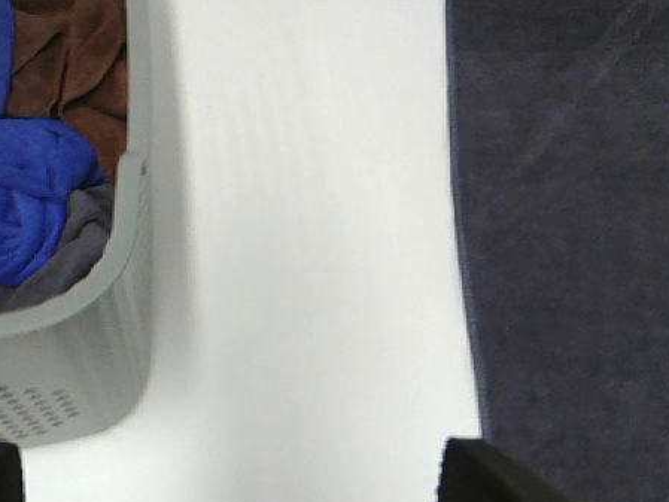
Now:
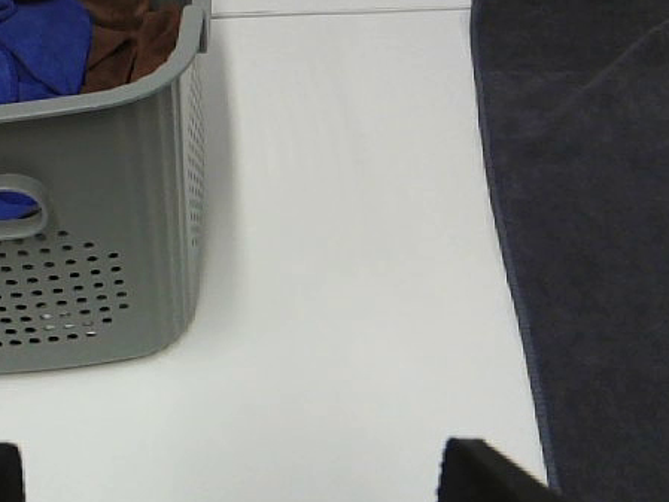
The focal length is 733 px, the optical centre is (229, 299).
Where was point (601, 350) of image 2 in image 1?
[551, 414]
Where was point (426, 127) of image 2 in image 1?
[393, 129]
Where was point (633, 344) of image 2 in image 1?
[583, 407]
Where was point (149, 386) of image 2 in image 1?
[105, 466]
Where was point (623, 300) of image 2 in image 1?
[578, 354]
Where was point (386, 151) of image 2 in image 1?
[349, 162]
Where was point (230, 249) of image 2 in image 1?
[183, 294]
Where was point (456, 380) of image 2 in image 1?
[409, 452]
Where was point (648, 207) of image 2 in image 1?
[615, 237]
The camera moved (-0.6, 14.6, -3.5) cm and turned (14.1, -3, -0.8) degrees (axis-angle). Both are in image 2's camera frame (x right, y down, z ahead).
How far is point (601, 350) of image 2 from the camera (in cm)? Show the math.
Same point in image 1: (551, 414)
Lens distortion: small
Without the rotation = (551, 414) rotated by (-14.1, 3, 0.8) degrees = (621, 622)
Parallax in y = 622 - 350 = 272 px
Pixels from centre = 622 - 299 = 323 px
Depth = (focal length * move down - pixels from centre * move ahead) / parallax = (733 * 14.6 - 323 * (-3.5)) / 272 = (10701.8 - (-1130.5)) / 272 = 11832.3 / 272 = 43.5 cm
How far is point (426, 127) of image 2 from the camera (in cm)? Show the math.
Same point in image 1: (393, 129)
Lens distortion: small
Without the rotation = (393, 129) rotated by (-14.1, 3, 0.8) degrees = (430, 314)
Parallax in y = 314 - 127 = 187 px
Pixels from centre = 314 - 299 = 15 px
Depth = (focal length * move down - pixels from centre * move ahead) / parallax = (733 * 14.6 - 15 * (-3.5)) / 187 = (10701.8 - (-52.5)) / 187 = 10754.3 / 187 = 57.5 cm
